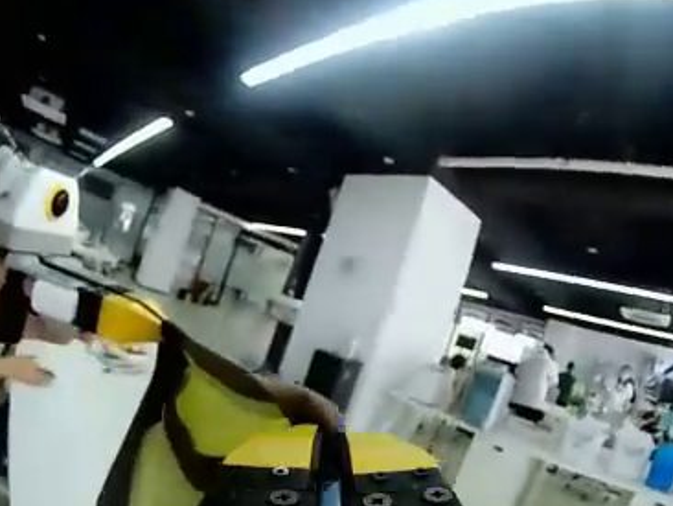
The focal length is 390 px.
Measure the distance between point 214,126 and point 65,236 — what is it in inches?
163.54

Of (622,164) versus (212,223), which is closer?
(622,164)

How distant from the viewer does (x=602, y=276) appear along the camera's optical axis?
13.986ft

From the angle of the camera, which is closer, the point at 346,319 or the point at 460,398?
the point at 460,398

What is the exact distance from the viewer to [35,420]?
2.231 ft

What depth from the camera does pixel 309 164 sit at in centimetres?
423.0

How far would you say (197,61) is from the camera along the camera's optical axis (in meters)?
2.90

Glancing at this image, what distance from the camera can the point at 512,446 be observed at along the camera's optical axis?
206.5 centimetres

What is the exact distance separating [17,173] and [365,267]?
3.21 meters

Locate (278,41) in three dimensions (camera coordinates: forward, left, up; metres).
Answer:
(2.432, 0.402, 1.488)

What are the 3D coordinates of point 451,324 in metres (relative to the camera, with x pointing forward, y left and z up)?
(3.628, -1.116, -0.694)

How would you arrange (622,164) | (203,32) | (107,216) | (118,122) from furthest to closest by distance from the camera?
1. (107,216)
2. (118,122)
3. (203,32)
4. (622,164)

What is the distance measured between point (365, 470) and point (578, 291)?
248.68 inches

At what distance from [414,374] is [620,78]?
2.52 metres

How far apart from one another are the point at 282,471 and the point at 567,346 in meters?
6.91

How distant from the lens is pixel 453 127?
279.2 centimetres

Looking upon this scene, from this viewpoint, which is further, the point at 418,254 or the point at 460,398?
the point at 418,254

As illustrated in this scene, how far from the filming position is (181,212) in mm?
6210

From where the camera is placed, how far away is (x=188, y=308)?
5.96 m

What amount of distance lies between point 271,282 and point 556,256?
396.4 centimetres

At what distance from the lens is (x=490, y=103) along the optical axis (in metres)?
2.38

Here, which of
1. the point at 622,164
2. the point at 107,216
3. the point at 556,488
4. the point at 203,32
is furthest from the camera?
the point at 107,216

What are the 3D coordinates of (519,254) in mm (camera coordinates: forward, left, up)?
(4692, -2384, -20)
